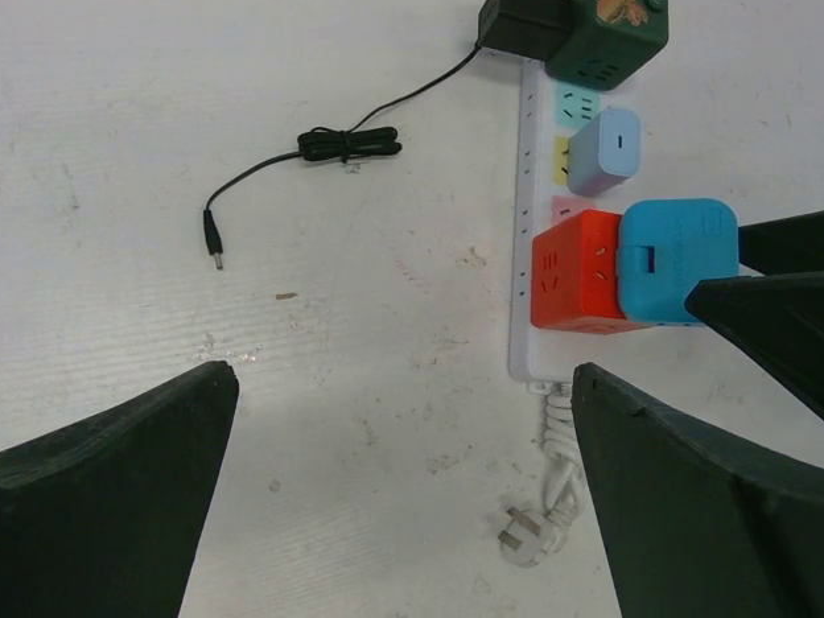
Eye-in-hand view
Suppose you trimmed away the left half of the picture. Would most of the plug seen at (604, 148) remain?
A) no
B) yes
B

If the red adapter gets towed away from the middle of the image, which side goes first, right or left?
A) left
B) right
B

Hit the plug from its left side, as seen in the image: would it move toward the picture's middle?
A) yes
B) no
B

